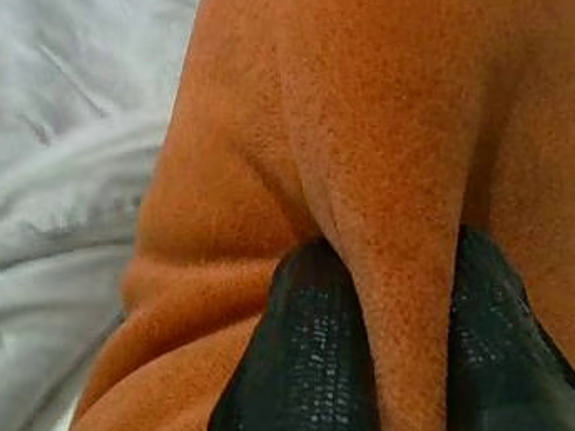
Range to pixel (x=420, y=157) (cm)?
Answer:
6.9 cm
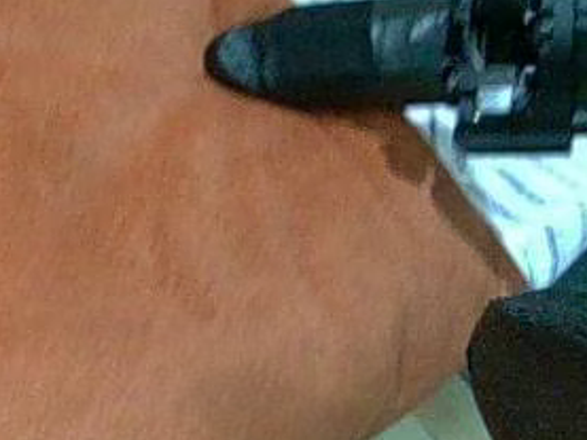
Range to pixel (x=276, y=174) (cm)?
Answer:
27.6 cm
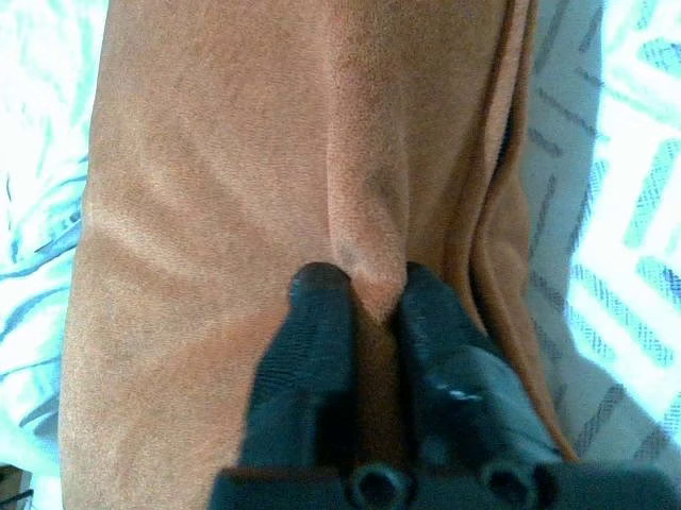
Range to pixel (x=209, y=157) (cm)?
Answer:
12.4 cm
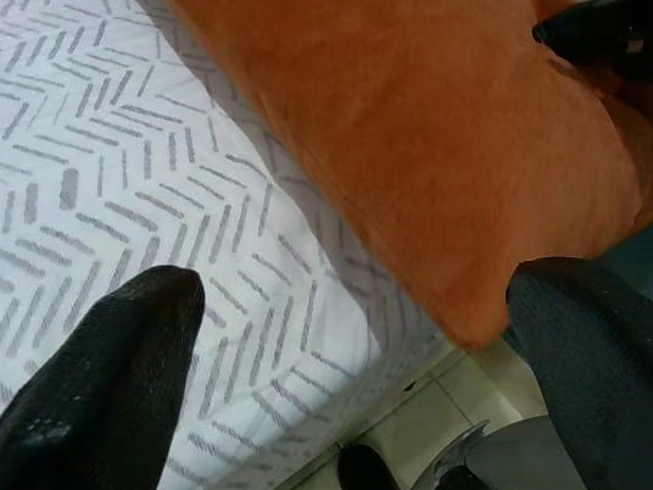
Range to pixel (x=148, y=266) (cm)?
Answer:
26.1 cm
